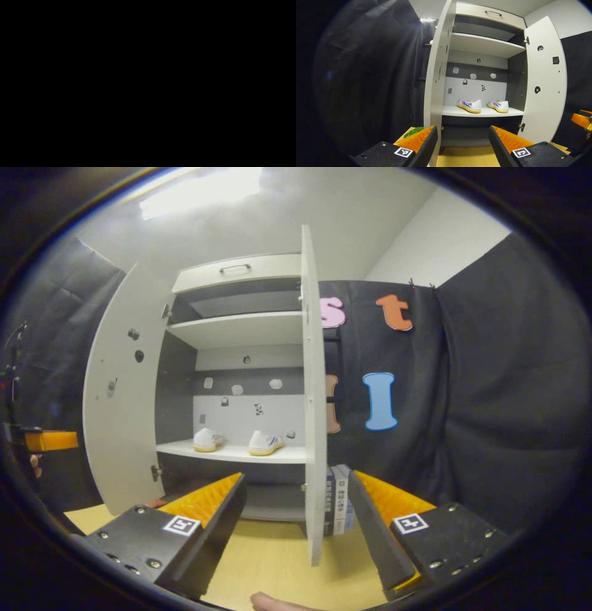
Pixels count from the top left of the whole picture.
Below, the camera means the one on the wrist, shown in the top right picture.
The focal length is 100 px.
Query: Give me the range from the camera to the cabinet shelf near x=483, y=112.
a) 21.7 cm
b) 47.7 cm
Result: b) 47.7 cm
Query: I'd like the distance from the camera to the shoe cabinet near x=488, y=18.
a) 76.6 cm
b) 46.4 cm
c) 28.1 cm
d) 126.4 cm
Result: b) 46.4 cm
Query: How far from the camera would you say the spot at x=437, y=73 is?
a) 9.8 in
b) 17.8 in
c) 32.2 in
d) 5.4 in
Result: a) 9.8 in
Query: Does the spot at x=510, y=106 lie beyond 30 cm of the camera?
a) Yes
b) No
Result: a) Yes
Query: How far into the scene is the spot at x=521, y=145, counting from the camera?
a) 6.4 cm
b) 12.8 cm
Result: a) 6.4 cm
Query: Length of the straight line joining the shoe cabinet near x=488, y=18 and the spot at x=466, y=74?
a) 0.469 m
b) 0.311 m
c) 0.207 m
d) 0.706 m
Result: a) 0.469 m
